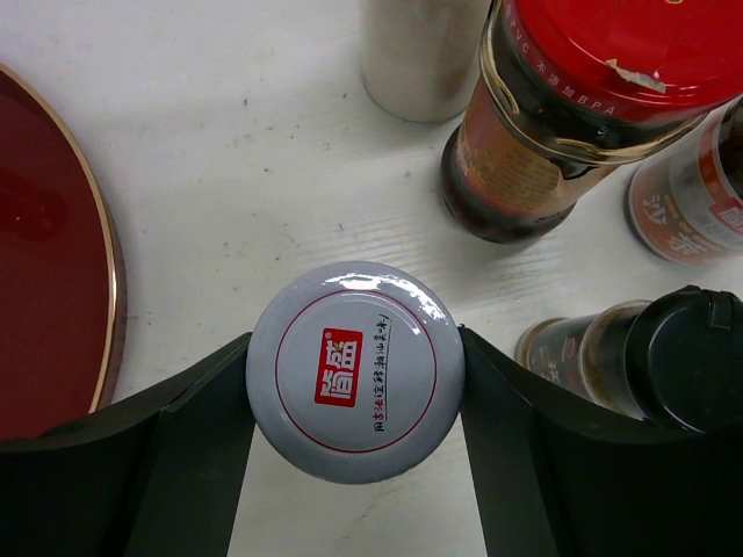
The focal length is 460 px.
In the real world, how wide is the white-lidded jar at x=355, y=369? 2.3 in
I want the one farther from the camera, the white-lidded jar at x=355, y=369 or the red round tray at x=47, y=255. the red round tray
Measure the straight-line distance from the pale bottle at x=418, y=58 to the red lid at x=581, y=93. 4.1 in
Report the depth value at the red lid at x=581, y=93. 4.0 in
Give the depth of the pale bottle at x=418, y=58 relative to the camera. 7.4 in
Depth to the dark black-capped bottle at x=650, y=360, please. 4.5 in
